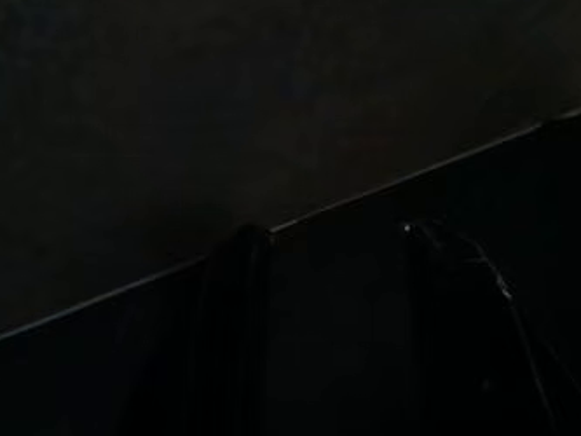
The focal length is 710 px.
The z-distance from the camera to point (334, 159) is 61.5 cm.
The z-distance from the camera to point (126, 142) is 41.3 cm.
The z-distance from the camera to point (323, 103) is 49.1 cm.
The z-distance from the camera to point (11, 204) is 42.2 cm.
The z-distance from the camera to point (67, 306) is 66.7 cm.
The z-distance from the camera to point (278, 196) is 64.1 cm.
